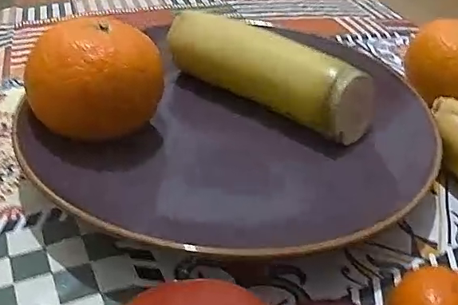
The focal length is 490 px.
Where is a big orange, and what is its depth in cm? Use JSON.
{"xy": [96, 73], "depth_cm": 18.9}
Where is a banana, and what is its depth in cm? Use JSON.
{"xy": [313, 88], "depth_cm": 21.0}
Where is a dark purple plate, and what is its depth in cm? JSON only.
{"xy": [219, 175], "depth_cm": 20.7}
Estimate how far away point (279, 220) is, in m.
0.18
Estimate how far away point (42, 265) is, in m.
0.18
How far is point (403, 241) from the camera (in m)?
0.19
